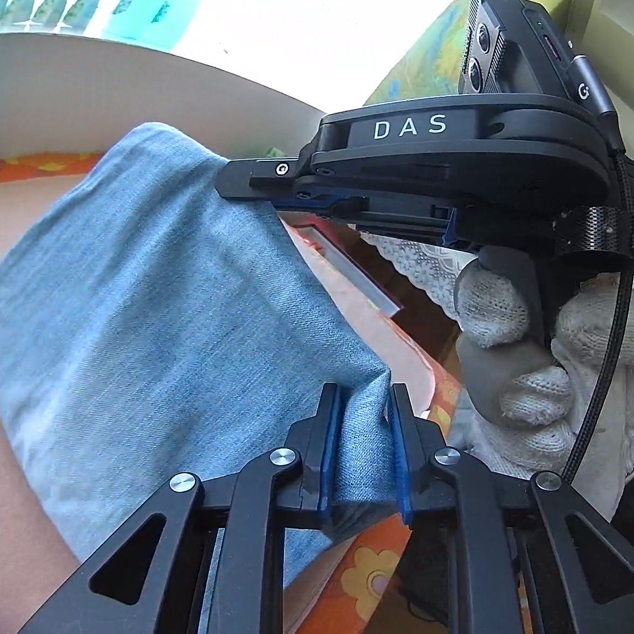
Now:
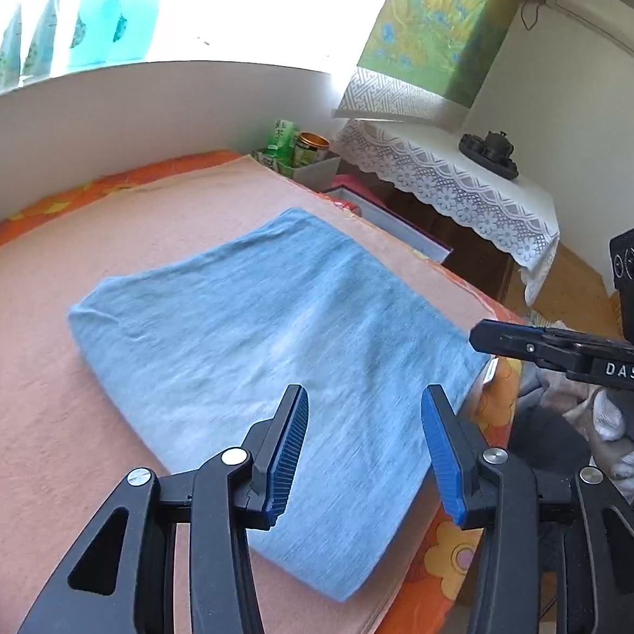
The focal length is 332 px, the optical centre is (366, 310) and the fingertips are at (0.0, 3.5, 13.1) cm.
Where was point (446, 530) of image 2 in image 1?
[363, 555]
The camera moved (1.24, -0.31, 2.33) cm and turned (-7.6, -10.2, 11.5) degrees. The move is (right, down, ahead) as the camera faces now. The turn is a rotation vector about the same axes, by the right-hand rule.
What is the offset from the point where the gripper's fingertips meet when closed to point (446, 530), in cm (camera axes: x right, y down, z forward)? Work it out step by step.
Match in image 1: (363, 555)
Lens distortion: too large to triangulate
Estimated depth: about 18.2 cm
Right of the camera: about 5.4 cm
Down from the camera: about 14.8 cm
From the fingertips = (right, down, depth) - fingertips = (5.4, 14.8, 18.2) - (0.0, 3.5, 13.1) = (5.4, 11.3, 5.1) cm
Between the fingers? no
